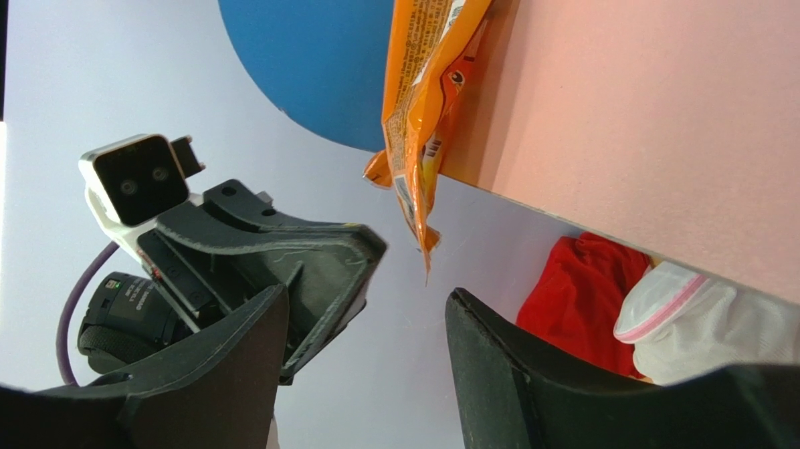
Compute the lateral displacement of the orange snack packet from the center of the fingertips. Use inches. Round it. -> Right 1 in.
